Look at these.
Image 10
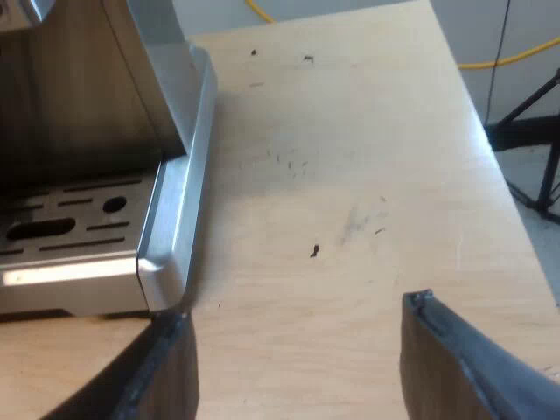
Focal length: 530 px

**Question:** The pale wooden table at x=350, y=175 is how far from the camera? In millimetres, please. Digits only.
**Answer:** 487

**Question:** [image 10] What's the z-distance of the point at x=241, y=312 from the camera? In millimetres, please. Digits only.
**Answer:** 402

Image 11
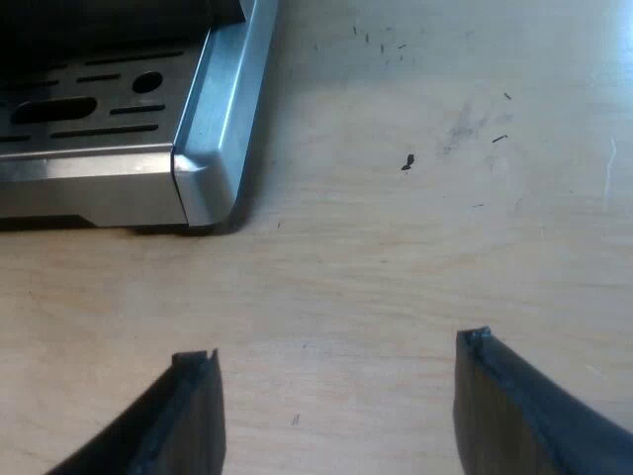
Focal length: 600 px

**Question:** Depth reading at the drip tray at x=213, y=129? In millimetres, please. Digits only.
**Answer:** 336

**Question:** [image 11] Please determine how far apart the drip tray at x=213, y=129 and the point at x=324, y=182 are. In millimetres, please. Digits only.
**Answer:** 75

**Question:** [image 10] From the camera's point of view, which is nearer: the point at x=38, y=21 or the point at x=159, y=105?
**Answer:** point at x=38, y=21

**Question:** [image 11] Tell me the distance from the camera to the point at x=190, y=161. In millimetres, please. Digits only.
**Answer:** 324

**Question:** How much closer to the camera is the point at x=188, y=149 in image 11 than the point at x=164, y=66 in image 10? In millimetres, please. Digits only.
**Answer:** 104

